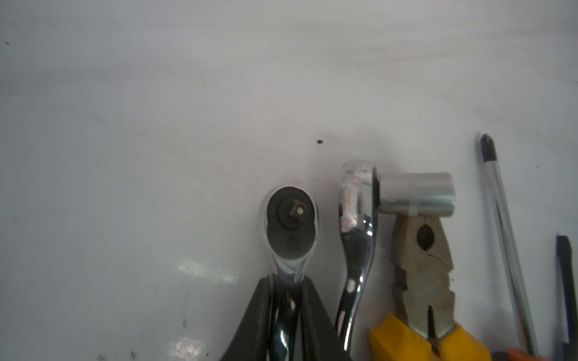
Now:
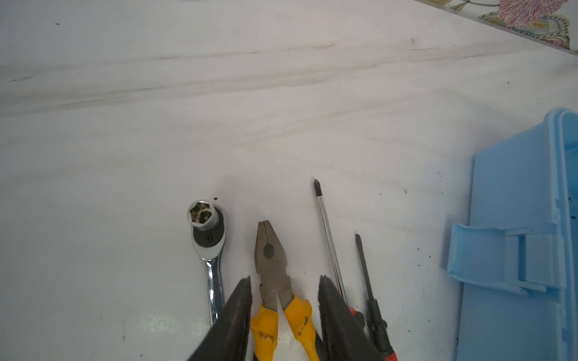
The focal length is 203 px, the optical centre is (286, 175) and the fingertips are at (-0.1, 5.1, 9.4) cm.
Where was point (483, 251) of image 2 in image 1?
out of view
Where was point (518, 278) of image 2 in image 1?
out of view
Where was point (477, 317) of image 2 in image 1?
out of view
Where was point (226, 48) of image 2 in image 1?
out of view
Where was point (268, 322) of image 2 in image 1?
[416, 354]
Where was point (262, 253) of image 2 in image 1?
[415, 237]
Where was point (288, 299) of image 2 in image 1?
[447, 327]
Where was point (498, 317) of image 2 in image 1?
out of view
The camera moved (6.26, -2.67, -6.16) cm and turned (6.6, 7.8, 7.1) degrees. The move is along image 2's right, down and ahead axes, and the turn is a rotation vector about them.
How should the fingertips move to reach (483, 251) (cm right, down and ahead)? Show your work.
In image 1: out of view, so can't triangulate
Depth by eye ~ 17.1 cm
Right of the camera ~ 16.6 cm
Down from the camera ~ 6.0 cm
From the fingertips = (right, down, depth) - fingertips = (16.6, 6.0, 17.1) - (-0.1, 5.1, 9.4) = (16.7, 0.9, 7.7) cm
Is that point where the fingertips would close? no
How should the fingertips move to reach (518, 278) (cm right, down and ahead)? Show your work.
In image 1: out of view, so can't triangulate
Depth by eye ~ 14.2 cm
Right of the camera ~ 16.3 cm
Down from the camera ~ 6.8 cm
From the fingertips = (right, down, depth) - fingertips = (16.3, 6.8, 14.2) - (-0.1, 5.1, 9.4) = (16.4, 1.7, 4.8) cm
Is that point where the fingertips would close? no
